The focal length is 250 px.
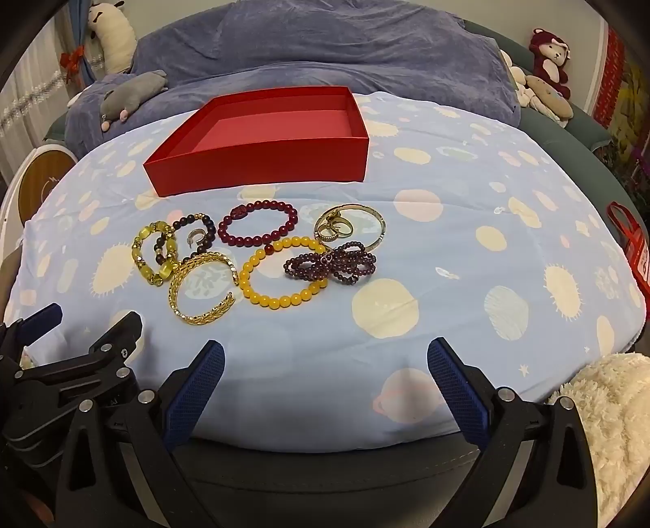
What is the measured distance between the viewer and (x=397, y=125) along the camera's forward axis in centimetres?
34.4

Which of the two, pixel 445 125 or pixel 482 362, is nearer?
pixel 482 362

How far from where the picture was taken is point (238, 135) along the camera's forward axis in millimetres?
324

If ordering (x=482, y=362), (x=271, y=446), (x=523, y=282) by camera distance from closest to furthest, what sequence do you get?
(x=271, y=446) → (x=482, y=362) → (x=523, y=282)

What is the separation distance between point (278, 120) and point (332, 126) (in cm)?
9.7

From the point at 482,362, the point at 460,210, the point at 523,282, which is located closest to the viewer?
the point at 482,362

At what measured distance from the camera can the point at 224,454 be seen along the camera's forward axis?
0.375ft

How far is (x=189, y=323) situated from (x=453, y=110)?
634 mm

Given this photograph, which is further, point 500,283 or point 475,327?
point 500,283

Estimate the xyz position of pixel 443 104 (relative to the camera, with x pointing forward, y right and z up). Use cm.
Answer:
(77.5, 47.5, 69.1)

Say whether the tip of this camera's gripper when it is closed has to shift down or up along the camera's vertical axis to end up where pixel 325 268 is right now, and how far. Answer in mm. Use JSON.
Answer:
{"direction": "up", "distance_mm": 40}

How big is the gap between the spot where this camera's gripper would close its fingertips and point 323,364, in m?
0.023

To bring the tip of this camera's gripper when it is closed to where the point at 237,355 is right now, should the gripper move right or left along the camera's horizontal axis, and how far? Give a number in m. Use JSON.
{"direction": "left", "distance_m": 0.057}

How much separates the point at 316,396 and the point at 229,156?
21.9cm

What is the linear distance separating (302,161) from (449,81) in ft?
3.747

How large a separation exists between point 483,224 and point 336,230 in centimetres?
14.9

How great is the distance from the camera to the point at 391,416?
12.4 cm

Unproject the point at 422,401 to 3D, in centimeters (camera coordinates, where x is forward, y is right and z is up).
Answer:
(12.8, 5.7, -7.6)

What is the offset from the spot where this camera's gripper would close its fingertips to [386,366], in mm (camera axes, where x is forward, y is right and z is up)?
(13, 35, -20)

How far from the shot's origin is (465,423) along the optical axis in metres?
0.069

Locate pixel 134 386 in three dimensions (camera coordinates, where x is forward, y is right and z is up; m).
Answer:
(0.078, -0.084, -0.049)

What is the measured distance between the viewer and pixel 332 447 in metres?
0.118

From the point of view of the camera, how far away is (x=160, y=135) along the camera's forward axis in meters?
0.376

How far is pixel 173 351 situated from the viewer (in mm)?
144

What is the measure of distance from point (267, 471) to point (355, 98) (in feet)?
1.910

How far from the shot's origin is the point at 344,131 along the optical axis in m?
0.321

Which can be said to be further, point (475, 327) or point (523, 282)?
point (523, 282)
